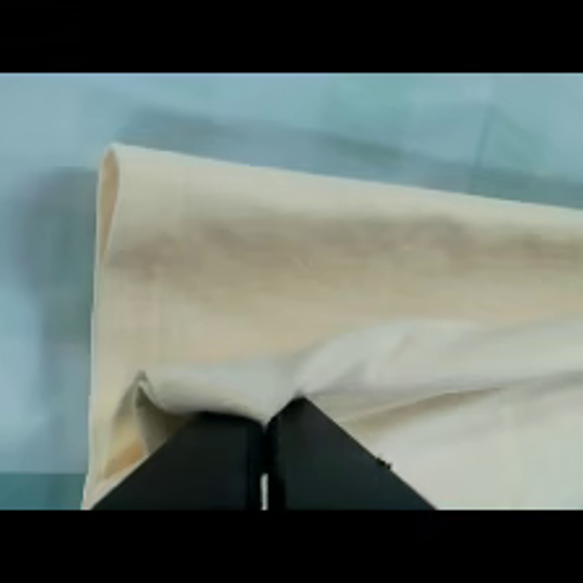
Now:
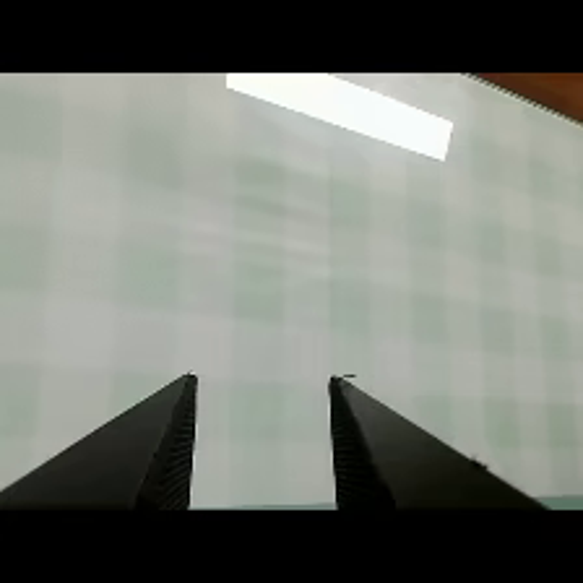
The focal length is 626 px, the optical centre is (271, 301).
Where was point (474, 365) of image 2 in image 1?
out of view
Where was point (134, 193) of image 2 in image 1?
out of view
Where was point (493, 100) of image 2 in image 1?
out of view
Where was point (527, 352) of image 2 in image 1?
out of view
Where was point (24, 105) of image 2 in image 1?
out of view
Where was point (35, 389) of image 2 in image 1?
out of view
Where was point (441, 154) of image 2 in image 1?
out of view
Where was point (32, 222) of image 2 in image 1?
out of view
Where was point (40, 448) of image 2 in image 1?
out of view
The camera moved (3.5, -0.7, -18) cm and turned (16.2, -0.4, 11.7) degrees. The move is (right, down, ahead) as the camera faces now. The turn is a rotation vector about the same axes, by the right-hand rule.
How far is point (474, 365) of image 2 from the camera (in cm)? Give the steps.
In image 1: out of view, so can't triangulate
Depth by eye ≈ 50.5 cm
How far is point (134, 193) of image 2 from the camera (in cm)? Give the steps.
In image 1: out of view, so can't triangulate
Depth by eye ≈ 38.5 cm
